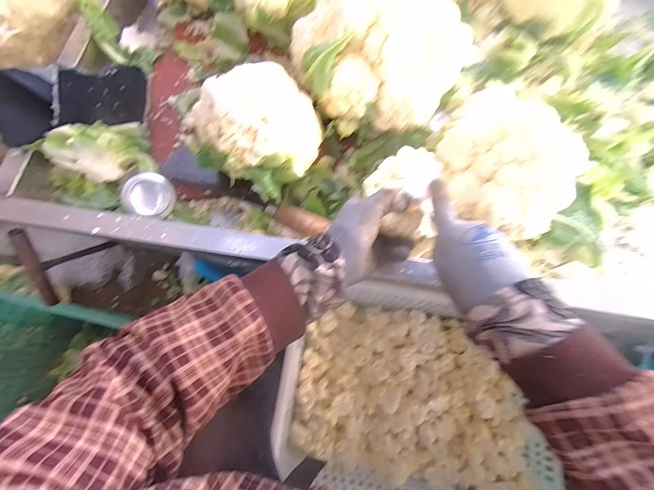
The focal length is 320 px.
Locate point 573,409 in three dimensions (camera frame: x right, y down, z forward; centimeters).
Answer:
(16.7, 11.2, 21.8)

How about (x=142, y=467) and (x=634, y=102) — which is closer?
(x=142, y=467)

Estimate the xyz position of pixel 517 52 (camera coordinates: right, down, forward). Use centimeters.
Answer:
(33.1, -33.3, 55.8)

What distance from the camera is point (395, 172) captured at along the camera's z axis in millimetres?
386

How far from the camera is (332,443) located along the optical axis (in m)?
0.640

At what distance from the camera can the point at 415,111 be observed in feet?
1.337

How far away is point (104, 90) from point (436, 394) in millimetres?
752

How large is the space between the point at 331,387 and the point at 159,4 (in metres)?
0.790

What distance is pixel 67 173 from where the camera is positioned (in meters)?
0.460

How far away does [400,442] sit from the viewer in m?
0.646

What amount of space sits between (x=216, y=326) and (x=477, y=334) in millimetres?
219

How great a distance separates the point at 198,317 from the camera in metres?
0.274

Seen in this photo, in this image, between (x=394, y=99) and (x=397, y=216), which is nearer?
(x=397, y=216)

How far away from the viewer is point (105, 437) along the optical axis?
0.216m

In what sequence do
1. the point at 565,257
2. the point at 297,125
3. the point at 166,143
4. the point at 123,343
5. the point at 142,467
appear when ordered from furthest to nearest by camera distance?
the point at 166,143
the point at 565,257
the point at 297,125
the point at 123,343
the point at 142,467

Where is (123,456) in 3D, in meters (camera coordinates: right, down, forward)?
(-0.137, 0.142, 0.217)

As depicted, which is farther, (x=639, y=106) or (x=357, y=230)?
(x=639, y=106)

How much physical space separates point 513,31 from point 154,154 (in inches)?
25.11

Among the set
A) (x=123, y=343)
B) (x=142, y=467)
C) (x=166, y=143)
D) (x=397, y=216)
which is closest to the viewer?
(x=142, y=467)

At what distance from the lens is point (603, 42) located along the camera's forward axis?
0.595 metres

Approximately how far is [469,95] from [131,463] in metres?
0.633

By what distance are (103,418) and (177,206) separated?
308 mm

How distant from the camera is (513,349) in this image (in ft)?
0.816
